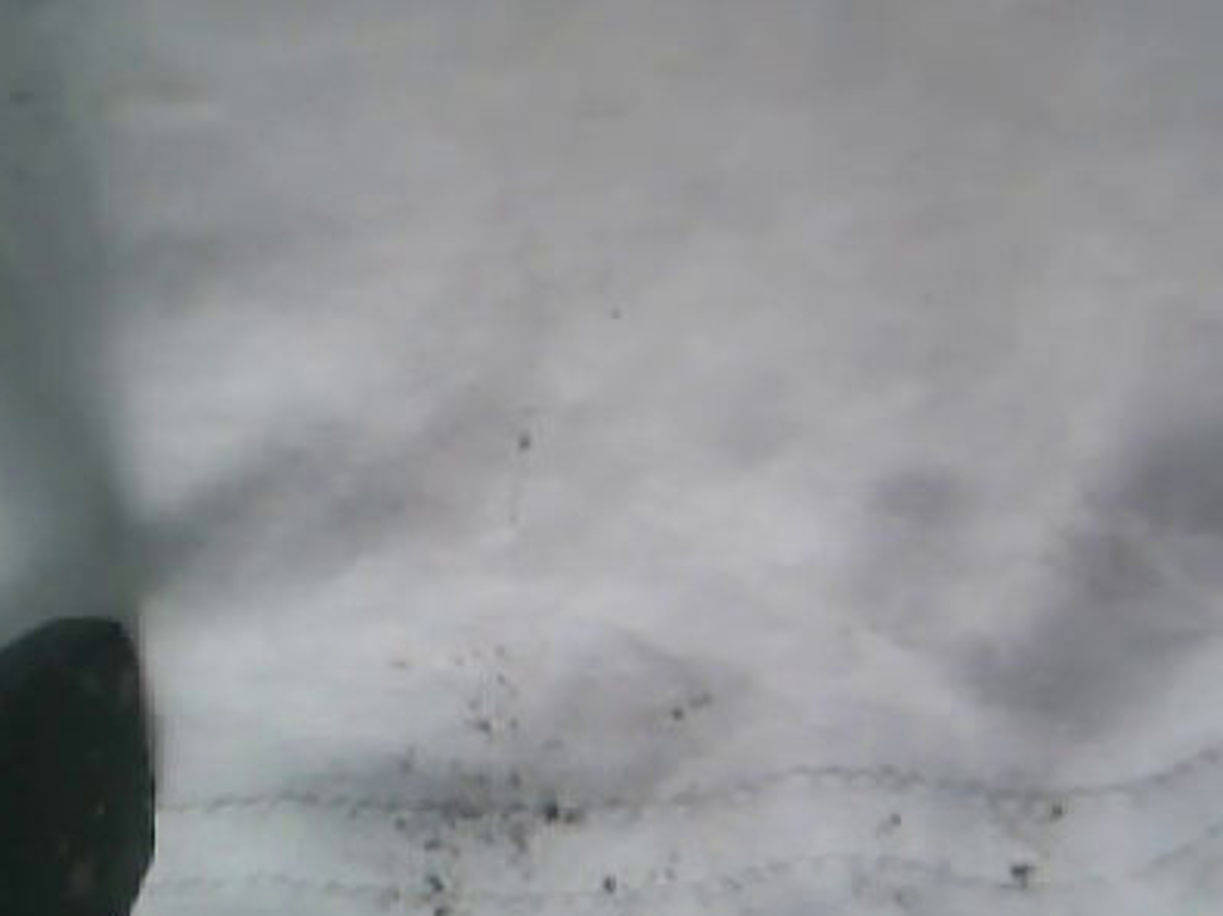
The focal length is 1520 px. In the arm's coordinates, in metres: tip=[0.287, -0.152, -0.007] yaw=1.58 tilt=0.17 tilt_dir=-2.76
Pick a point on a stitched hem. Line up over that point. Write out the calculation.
Stitched hem: at (787, 914)
Going straight down, the gripper lands at: (768, 735)
Offset right in the picture ≈ 0.002 m
Offset up in the picture ≈ -0.013 m
Picture right, in the arm's axes = (cos(yaw), sin(yaw)) = (cos(1.58), sin(1.58)) = (-0.009, 1.000)
Picture up, in the arm's axes = (-sin(yaw), cos(yaw)) = (-1.000, -0.009)
Move = offset right × picture right + offset up × picture up = 0.002 × (-0.009, 1.000) + (-0.013) × (-1.000, -0.009) = (0.013, 0.002) m
New position = tip + move = (0.287, -0.152) + (0.013, 0.002) = (0.300, -0.150) m
Distance to move = √(0.013² + 0.002²) = 0.013 m
Lined up to begin with (within 0.02 m)? 0.013 < 0.02, so yes
